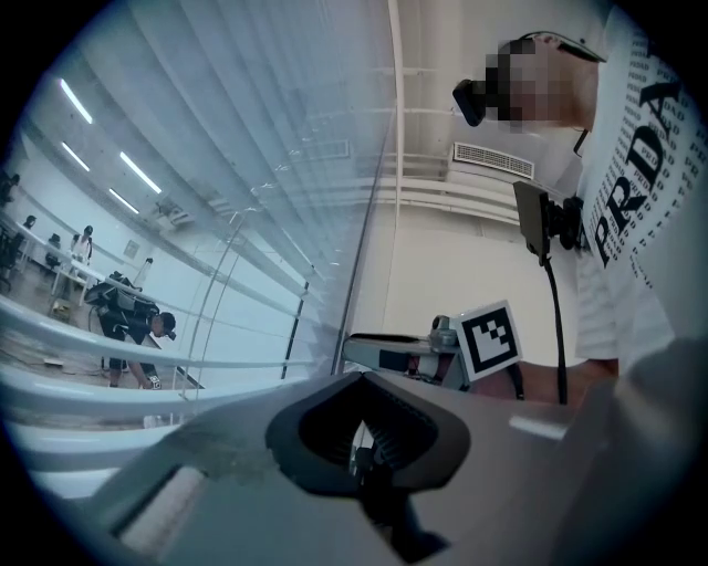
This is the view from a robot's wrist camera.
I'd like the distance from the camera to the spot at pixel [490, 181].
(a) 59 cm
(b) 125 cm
(b)
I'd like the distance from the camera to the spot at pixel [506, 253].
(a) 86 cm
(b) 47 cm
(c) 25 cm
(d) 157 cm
(d)
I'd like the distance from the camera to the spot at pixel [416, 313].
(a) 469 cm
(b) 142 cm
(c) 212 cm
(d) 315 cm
(b)
